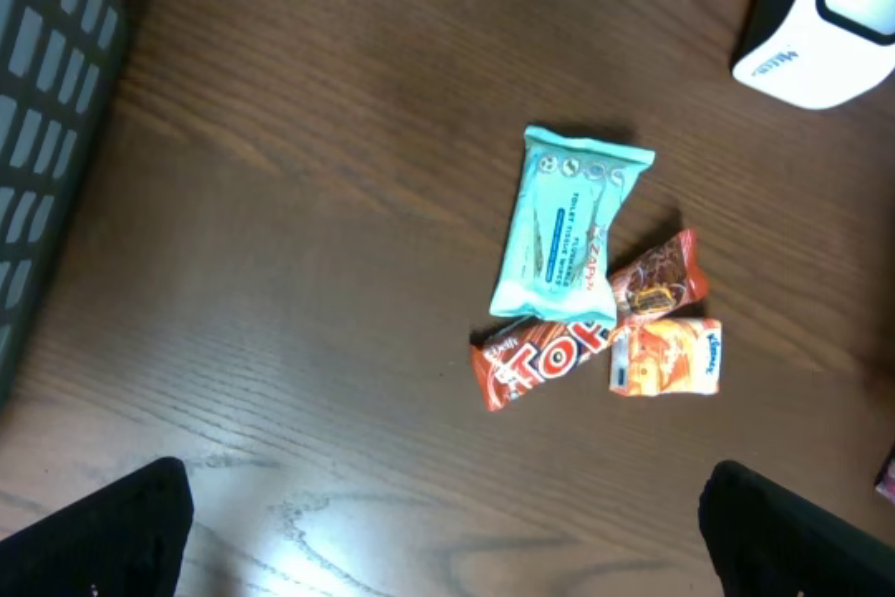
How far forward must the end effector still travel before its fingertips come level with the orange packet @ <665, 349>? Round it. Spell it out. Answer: twenty-five centimetres
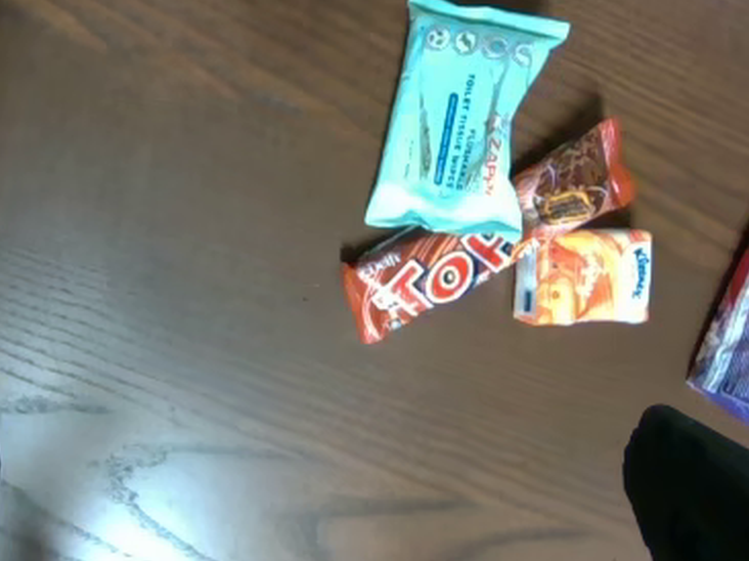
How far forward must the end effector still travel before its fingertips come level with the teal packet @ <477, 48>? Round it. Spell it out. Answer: twenty-eight centimetres
